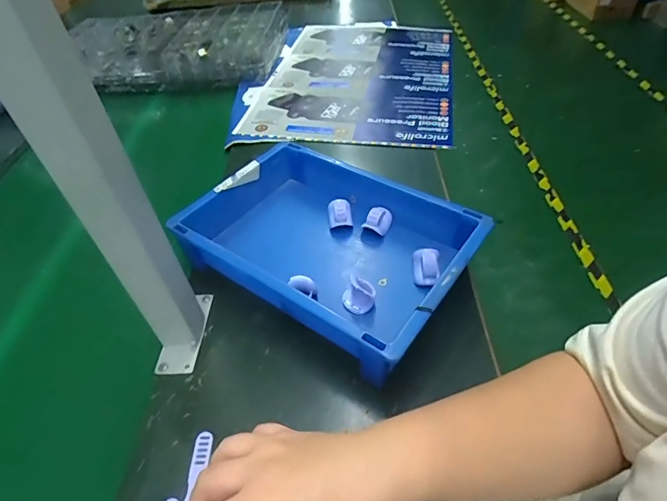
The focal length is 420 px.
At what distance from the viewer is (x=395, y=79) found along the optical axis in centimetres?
87.5

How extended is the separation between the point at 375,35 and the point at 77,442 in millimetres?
1110

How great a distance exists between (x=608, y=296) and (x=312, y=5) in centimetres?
135.6

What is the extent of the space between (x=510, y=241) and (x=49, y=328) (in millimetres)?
1425

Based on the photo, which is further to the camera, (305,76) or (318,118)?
(305,76)

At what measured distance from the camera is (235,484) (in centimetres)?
28.1

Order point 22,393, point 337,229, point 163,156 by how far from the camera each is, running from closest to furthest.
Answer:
point 337,229 < point 22,393 < point 163,156

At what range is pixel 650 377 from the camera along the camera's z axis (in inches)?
10.67

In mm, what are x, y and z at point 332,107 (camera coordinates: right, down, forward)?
(-2, -272, 797)

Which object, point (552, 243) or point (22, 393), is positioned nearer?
point (22, 393)

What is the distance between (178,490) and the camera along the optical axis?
0.344 metres

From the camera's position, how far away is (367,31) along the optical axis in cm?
109.0

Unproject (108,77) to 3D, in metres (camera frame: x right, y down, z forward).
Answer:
(-0.491, -0.378, 0.914)

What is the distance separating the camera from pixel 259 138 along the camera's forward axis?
724mm

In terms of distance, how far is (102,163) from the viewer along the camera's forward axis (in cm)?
28.3

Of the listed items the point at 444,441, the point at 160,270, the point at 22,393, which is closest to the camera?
the point at 444,441

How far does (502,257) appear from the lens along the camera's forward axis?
1508 millimetres

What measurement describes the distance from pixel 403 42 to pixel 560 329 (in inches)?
36.73

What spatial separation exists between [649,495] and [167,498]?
33.8cm

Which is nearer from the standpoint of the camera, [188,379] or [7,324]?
[188,379]

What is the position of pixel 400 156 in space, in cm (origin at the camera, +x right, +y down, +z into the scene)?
(11.4, -15.8, 70.5)

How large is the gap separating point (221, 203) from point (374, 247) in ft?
0.681

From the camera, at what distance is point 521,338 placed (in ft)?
4.034
